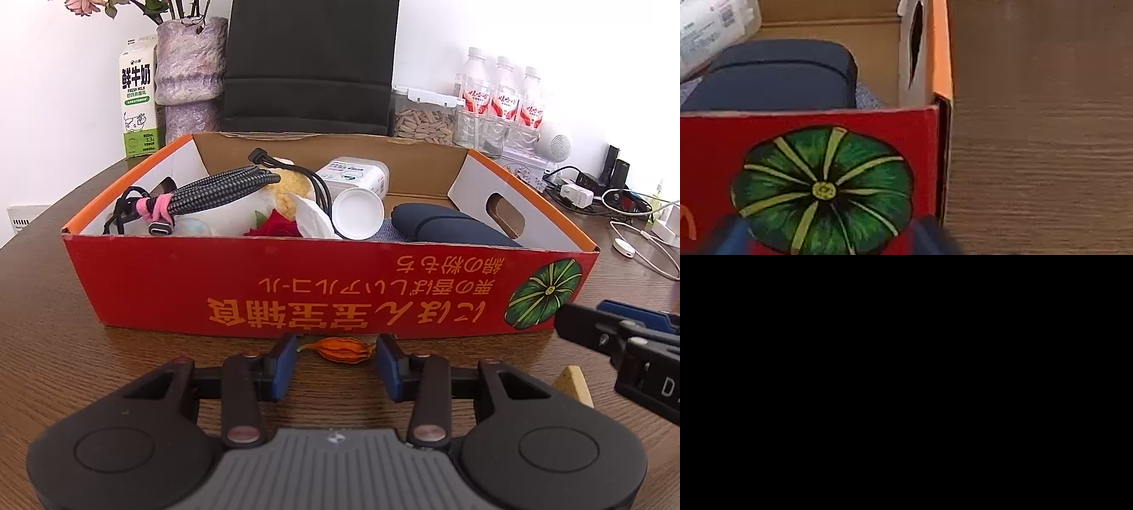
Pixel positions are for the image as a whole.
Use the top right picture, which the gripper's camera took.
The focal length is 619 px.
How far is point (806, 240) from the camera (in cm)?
20.8
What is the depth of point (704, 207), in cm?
20.4
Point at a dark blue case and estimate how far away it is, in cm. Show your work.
Pixel: (771, 77)
Endpoints: (701, 75), (858, 75)
Span in pixels = 858 − 701 = 157 px
Real span ≈ 7.0 cm
Distance = focal length × real span / span in pixels = 619 × 7.0 / 157 = 27.6 cm
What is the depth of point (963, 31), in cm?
39.3
